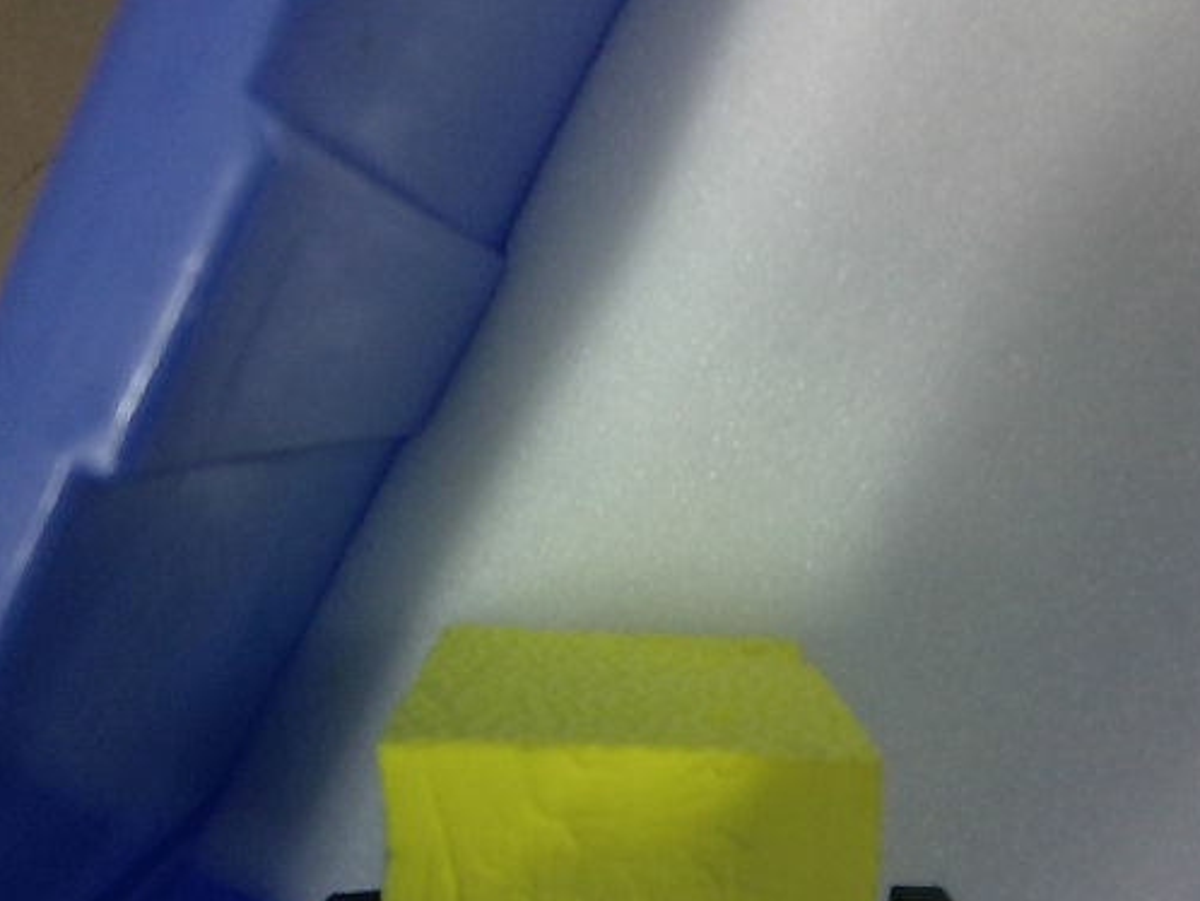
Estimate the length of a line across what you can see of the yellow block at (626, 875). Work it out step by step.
Actual span ~ 5.6 cm
Opposite edges: (386, 870), (877, 881)
Apparent span = sqrt((877 - 386)**2 + (881 - 870)**2) = 491 px
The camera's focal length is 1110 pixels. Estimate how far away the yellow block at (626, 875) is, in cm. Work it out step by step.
Distance = focal length * actual span / apparent span = 1110 * 5.6 / 491 = 12.7 cm
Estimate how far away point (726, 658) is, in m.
0.175
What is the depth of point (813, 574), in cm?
18.5
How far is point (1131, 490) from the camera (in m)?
0.179
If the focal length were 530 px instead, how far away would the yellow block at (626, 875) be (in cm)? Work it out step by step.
Distance = focal length * actual span / apparent span = 530 * 5.6 / 491 = 6.0 cm
